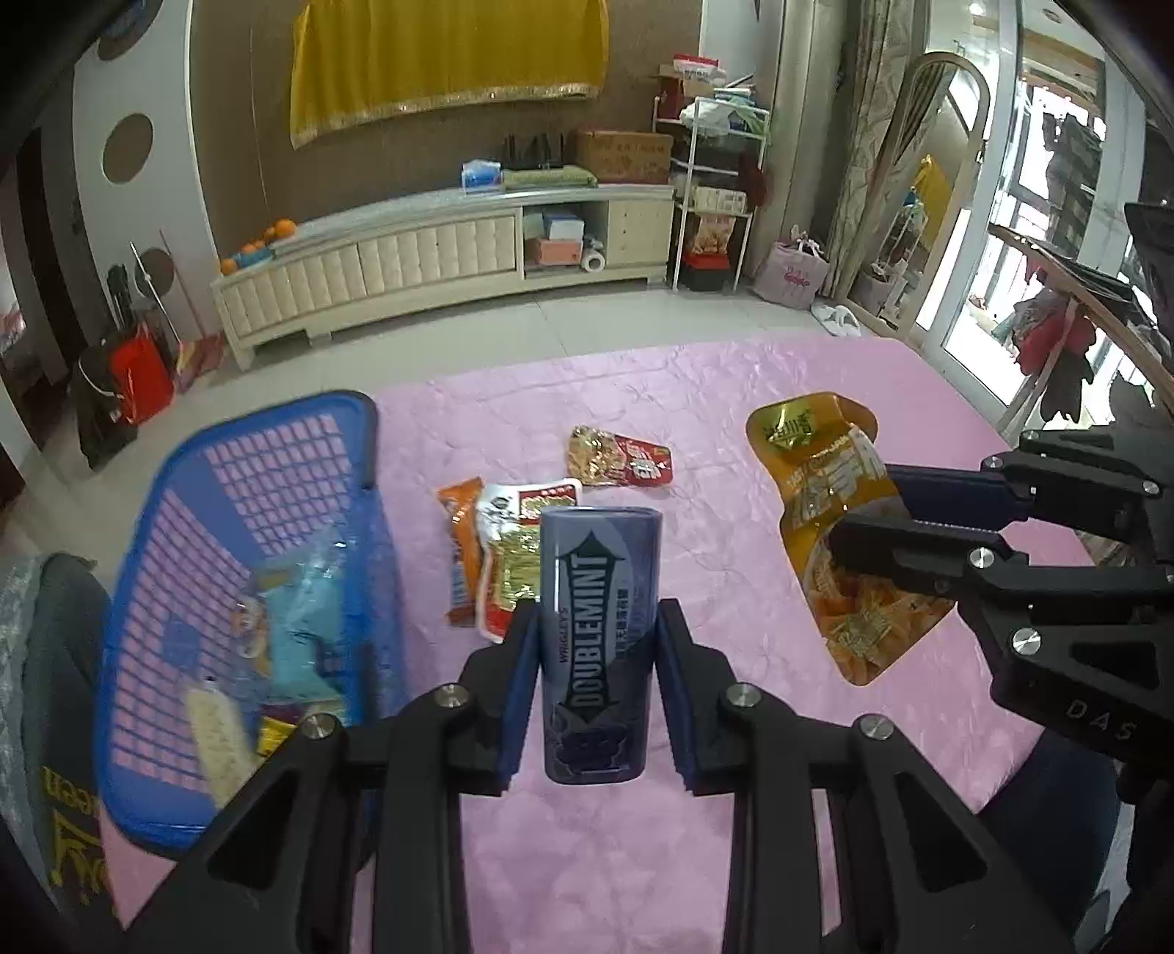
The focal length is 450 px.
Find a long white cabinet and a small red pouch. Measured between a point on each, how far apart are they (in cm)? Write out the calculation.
Long white cabinet: pixel (441, 265), depth ≈ 131.7 cm
Small red pouch: pixel (621, 459), depth ≈ 36.9 cm
Difference across the image ≈ 91.4 cm
Depth difference = 131.7 − 36.9 = 94.8 cm
Straight-line distance = √(difference across the image² + depth difference²) = √(91.4² + 94.8²) = 131.7 cm
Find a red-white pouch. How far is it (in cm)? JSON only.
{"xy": [514, 558], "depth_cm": 30.2}
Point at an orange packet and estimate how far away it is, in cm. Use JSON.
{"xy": [463, 544], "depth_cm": 30.5}
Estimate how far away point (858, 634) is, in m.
0.13
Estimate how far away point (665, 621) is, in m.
0.10
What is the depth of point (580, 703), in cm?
10.1
